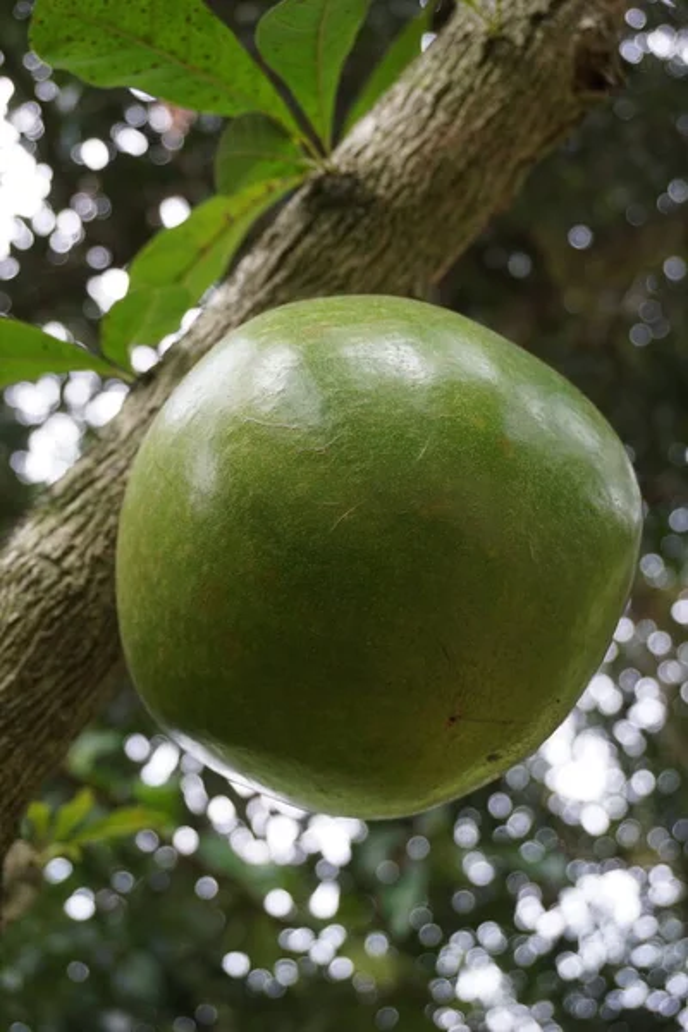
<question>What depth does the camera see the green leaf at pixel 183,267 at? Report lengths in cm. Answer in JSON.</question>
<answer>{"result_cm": 74.6}</answer>
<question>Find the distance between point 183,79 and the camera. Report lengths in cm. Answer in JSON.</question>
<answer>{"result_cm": 69.6}</answer>
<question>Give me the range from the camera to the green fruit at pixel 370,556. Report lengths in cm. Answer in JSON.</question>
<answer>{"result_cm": 54.0}</answer>
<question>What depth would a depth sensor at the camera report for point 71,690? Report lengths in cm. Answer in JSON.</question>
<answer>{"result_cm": 65.6}</answer>
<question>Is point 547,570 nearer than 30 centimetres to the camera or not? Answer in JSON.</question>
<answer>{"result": false}</answer>
